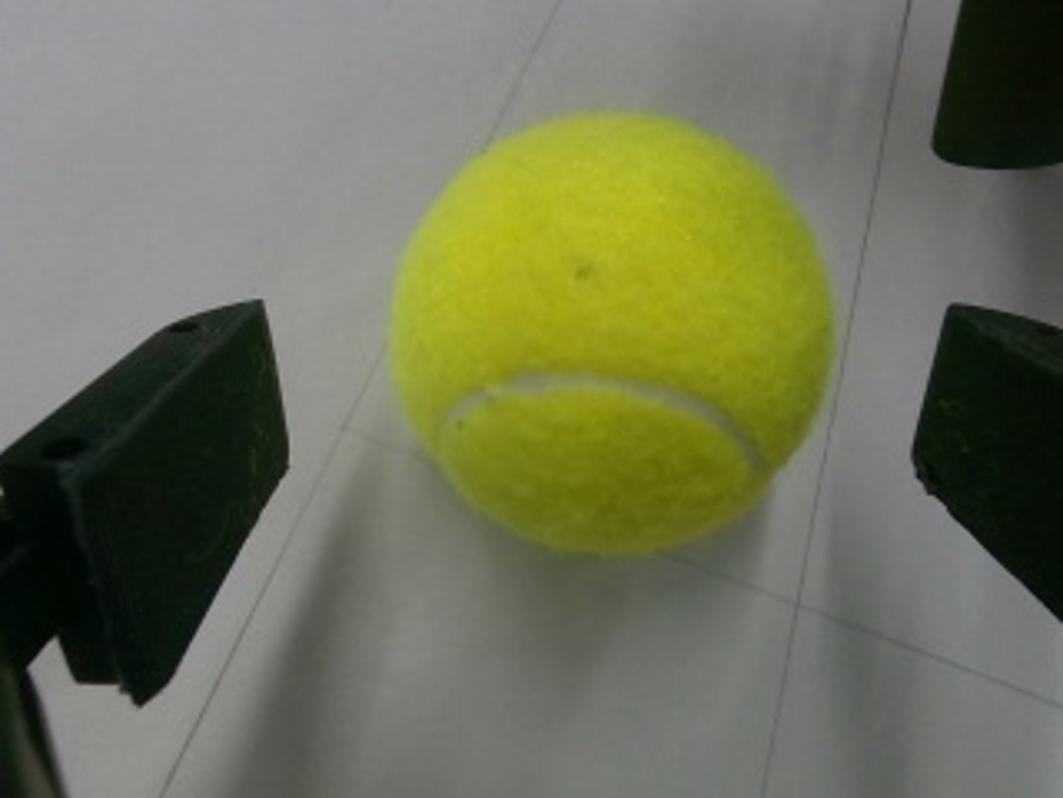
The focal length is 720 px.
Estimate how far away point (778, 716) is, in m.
0.129
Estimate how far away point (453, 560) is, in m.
0.130
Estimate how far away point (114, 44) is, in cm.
16.2
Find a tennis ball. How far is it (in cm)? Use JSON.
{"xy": [609, 340], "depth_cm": 8.5}
